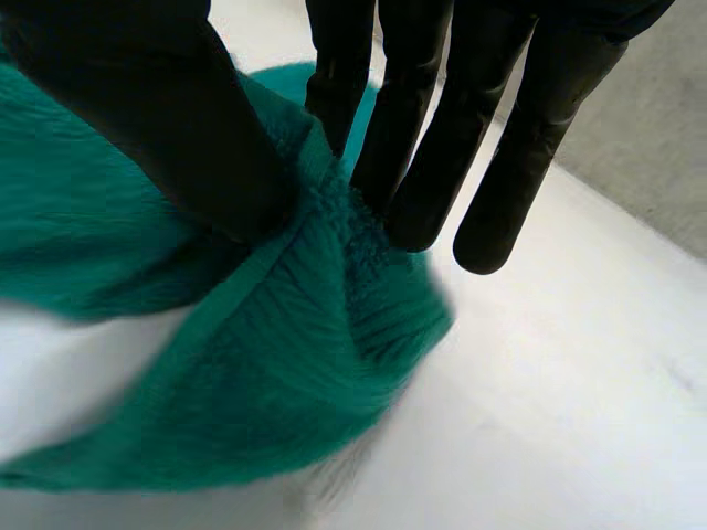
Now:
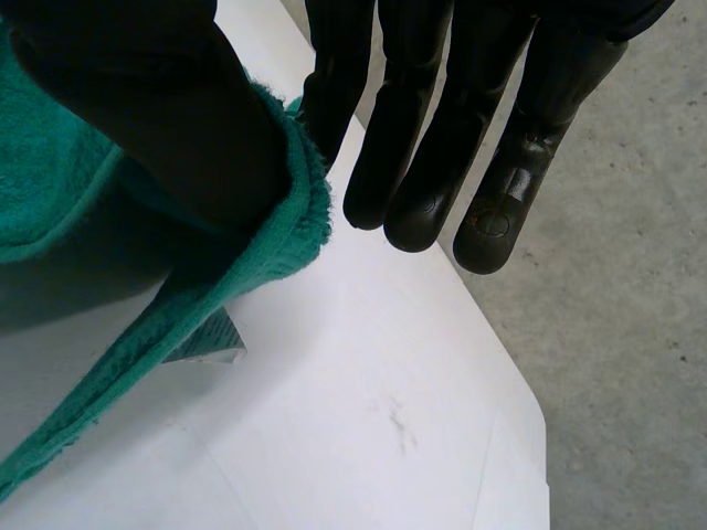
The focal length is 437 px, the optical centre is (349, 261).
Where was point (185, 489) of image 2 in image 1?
[529, 496]
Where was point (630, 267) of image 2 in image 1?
out of view
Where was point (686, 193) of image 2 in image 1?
out of view
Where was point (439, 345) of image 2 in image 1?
[663, 288]
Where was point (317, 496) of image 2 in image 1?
[657, 480]
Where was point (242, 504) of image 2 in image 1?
[591, 502]
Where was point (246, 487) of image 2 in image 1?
[584, 482]
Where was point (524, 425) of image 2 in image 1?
out of view
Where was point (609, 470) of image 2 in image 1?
out of view
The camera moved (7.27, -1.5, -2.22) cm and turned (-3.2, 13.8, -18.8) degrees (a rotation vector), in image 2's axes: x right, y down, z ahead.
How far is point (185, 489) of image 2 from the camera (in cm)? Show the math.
Same point in image 1: (529, 496)
Lens distortion: small
With the camera's turn undone = (529, 496) rotated by (3.2, -13.8, 18.8) degrees = (340, 481)
Shift in x = 340 − 185 = 155 px
Pixels from centre = 340 − 349 = -9 px
Depth = (focal length × move right − pixels from centre × move ahead) / shift = (437 × 7.27 − (-9) × (-2.22)) / 155 = (3176.99 − 19.98) / 155 = 3157.01 / 155 = 20.4 cm
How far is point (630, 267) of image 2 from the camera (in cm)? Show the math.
Same point in image 1: out of view, so can't triangulate
Estimated depth ≈ 60.2 cm
